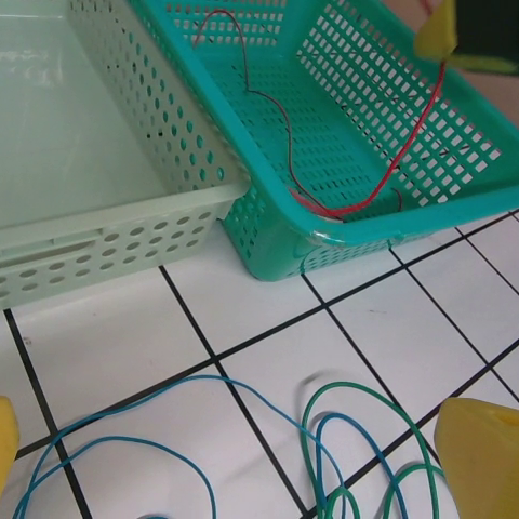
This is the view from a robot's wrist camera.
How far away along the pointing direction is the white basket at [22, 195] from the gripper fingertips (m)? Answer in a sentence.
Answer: In the pointing direction, the distance still to close between the jaws and the white basket at [22, 195] is 0.214 m.
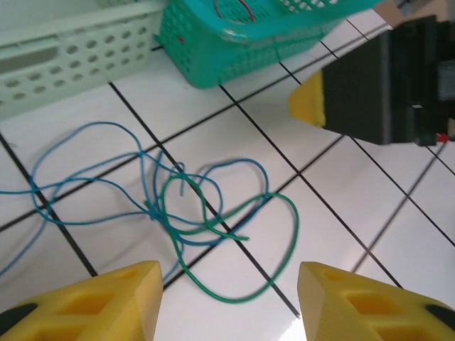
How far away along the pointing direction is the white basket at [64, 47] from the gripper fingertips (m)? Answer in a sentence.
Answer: In the pointing direction, the distance still to close between the jaws and the white basket at [64, 47] is 0.142 m.
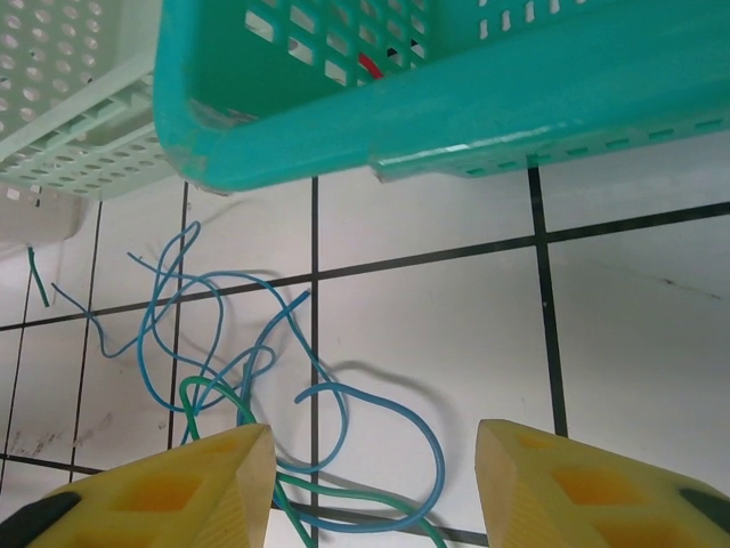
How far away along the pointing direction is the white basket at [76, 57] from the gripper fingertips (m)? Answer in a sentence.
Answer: In the pointing direction, the distance still to close between the jaws and the white basket at [76, 57] is 0.292 m.
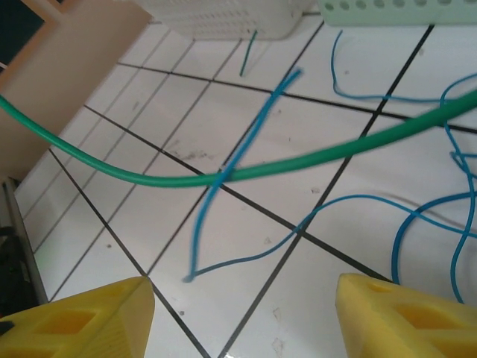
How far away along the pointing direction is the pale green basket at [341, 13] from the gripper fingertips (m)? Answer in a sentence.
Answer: In the pointing direction, the distance still to close between the jaws and the pale green basket at [341, 13] is 0.220 m.
